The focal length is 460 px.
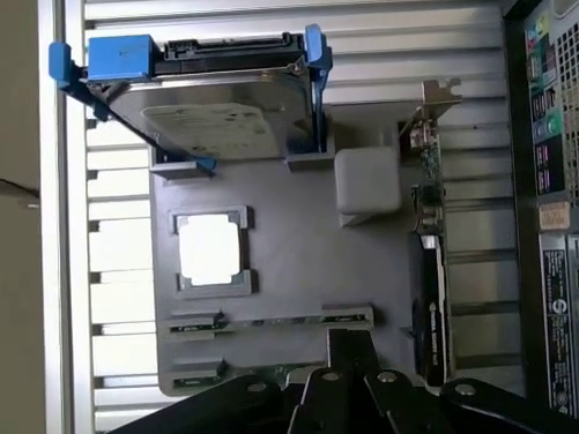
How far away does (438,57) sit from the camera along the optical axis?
1.162ft

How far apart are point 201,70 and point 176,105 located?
1.25 inches

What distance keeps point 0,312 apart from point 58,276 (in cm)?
109.7

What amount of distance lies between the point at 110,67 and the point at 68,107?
20.4 cm

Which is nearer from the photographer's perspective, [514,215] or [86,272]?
[514,215]

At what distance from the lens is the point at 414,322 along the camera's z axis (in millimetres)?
293

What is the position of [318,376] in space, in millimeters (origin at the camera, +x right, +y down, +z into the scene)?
(7, 39, 111)

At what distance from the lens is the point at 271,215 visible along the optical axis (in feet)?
1.117

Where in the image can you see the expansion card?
(429, 275)

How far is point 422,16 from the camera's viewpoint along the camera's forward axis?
358 millimetres

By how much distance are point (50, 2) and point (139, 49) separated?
0.239 meters

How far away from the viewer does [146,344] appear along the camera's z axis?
0.350 meters

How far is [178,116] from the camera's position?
0.781 ft

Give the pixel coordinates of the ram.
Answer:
(280, 372)

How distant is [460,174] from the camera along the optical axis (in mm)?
346

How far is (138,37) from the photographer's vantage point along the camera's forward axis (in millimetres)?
194

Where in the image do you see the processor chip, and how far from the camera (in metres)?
[207,248], 0.327 metres

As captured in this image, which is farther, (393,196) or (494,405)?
(393,196)

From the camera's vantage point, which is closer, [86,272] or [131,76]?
[131,76]

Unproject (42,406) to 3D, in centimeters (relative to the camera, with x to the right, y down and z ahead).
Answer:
(-65.3, 50.3, 122.3)
